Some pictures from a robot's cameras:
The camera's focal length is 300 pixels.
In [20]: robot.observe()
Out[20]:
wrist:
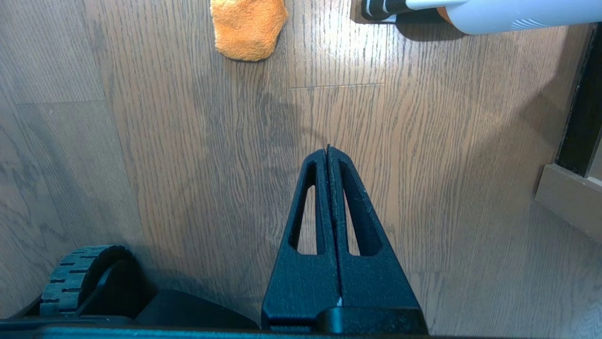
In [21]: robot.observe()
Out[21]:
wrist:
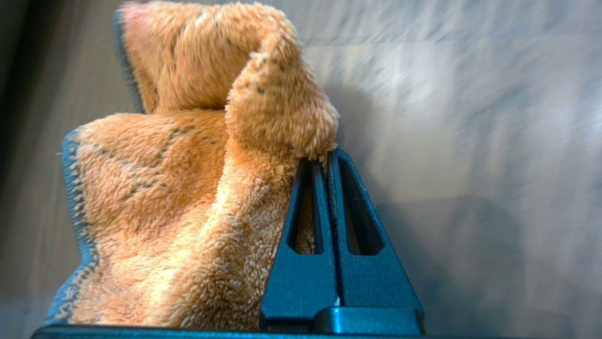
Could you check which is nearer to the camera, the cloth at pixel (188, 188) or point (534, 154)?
point (534, 154)
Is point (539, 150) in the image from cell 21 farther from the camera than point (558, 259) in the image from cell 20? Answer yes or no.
no
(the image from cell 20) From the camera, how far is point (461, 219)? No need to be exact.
0.44 metres
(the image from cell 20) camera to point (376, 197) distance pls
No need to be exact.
0.44 metres
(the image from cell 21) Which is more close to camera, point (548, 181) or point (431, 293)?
point (548, 181)
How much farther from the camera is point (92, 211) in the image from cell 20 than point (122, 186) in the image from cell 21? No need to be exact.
0.31 metres
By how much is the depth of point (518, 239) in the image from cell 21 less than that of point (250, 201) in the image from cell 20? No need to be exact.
0.35 metres
